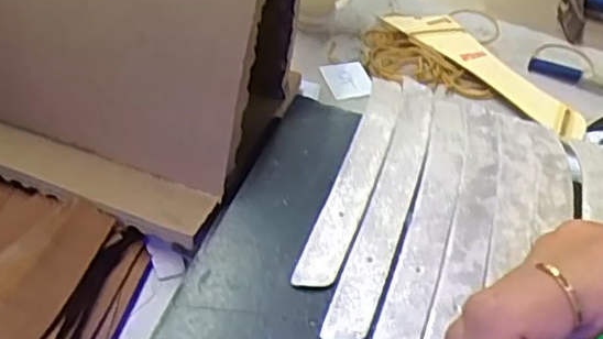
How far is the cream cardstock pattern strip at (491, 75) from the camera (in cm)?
48.3
